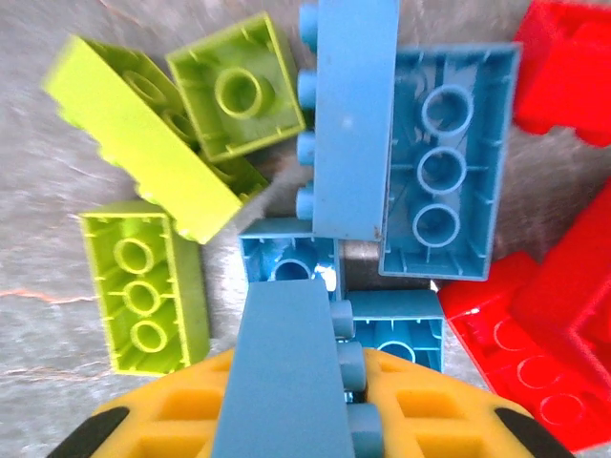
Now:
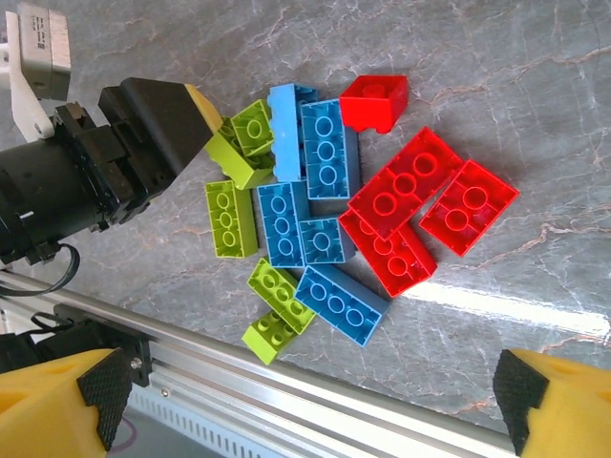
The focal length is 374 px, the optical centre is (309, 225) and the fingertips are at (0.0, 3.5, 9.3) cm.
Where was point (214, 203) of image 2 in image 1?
[108, 258]
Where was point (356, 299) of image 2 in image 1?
out of view
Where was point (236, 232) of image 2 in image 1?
[170, 325]
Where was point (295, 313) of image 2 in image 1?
out of view
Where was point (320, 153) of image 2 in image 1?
[424, 172]
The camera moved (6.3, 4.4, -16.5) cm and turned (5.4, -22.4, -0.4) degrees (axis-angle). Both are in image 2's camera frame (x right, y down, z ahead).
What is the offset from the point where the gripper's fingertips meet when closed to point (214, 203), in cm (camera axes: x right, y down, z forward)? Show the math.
In image 1: (108, 258)
Lens distortion: small
Corrected for the turn = (108, 258) rotated by (-5.4, 22.4, 0.4) degrees = (269, 288)
Parallax in y = 288 - 203 = 85 px
Pixels from centre = 288 - 225 = 63 px
Depth = (focal length * move down - pixels from centre * move ahead) / parallax = (374 * 4.4 - 63 * (-16.5)) / 85 = (1645.6 - (-1039.5)) / 85 = 2685.1 / 85 = 31.6 cm
Right of the camera = (x - centre x) * depth / focal length = (214 - 309) * 31.6 / 374 = -8.0 cm
Down from the camera = (y - centre y) * depth / focal length = (203 - 225) * 31.6 / 374 = -1.9 cm
Offset = (right, down, depth) - fingertips = (-8.0, -1.9, 31.6) - (0.0, 3.5, 9.3) = (-8.0, -5.4, 22.3) cm
Between the fingers? no
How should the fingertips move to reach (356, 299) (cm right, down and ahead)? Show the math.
In image 1: out of view, so can't triangulate
Depth by eye ≈ 25.6 cm
Right of the camera = (x - centre x) * depth / focal length = (356 - 309) * 25.6 / 374 = 3.2 cm
Down from the camera = (y - centre y) * depth / focal length = (299 - 225) * 25.6 / 374 = 5.1 cm
Offset = (right, down, depth) - fingertips = (3.2, 5.1, 25.6) - (0.0, 3.5, 9.3) = (3.2, 1.6, 16.3) cm
Between the fingers? no
